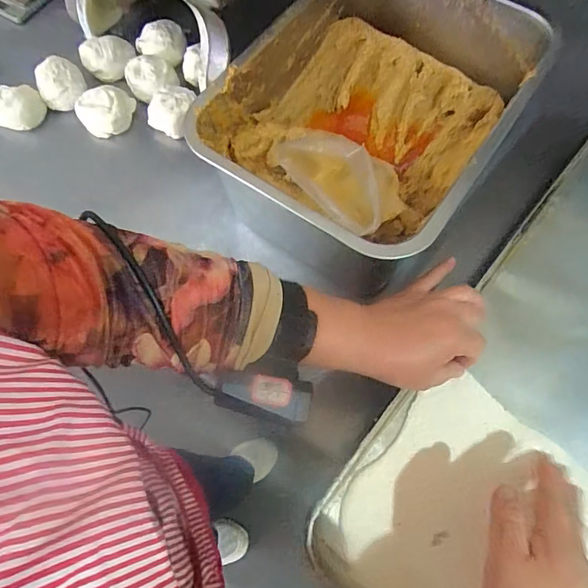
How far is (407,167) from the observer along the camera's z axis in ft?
1.714

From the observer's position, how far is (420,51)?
0.548 metres

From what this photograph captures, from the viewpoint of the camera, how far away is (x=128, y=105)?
2.015ft

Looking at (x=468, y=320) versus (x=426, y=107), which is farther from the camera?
(x=426, y=107)

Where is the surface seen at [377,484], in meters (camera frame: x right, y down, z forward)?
(0.071, 0.161, 0.376)

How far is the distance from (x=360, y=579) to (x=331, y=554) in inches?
1.11

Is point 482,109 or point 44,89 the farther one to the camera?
point 44,89

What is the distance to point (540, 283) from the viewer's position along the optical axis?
0.446m

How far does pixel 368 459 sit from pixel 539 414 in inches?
6.51

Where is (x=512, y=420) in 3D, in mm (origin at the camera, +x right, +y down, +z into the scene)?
(194, 112, 396)

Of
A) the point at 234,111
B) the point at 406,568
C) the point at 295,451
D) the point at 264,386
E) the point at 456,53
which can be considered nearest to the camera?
the point at 264,386

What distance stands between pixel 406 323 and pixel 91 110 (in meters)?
0.499

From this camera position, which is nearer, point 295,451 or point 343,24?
point 343,24

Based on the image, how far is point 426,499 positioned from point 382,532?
0.150ft

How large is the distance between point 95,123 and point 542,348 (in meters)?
0.598

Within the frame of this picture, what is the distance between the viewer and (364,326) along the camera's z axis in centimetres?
35.1

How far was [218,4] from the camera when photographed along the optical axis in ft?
1.510

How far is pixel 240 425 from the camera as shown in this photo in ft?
3.881

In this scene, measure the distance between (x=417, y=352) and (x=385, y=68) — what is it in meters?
0.384

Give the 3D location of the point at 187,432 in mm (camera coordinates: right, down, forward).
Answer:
(-282, 367, 1176)

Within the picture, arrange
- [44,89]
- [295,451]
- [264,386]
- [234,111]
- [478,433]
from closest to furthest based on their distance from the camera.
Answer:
1. [264,386]
2. [478,433]
3. [234,111]
4. [44,89]
5. [295,451]

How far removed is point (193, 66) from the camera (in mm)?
614

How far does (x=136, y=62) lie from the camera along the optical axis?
2.007 feet
